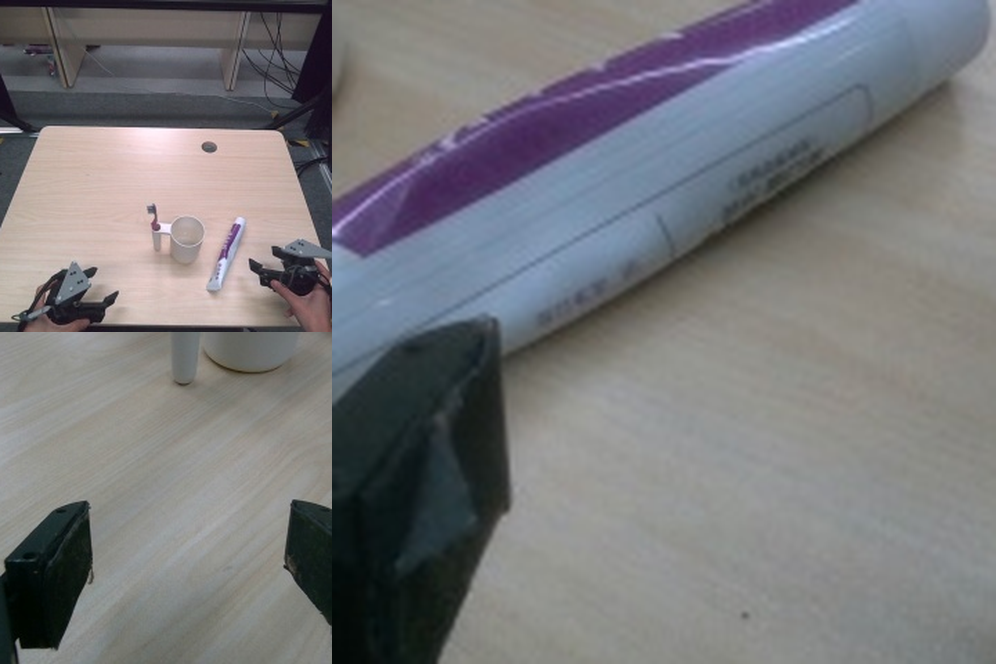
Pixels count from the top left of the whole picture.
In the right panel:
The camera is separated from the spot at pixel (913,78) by 0.165 meters.
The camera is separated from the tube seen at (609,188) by 0.151 meters.
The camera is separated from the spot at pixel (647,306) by 0.164 meters.
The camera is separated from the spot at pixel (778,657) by 0.128 meters.
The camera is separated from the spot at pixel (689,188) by 0.153 meters.
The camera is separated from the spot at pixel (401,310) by 0.147 meters.
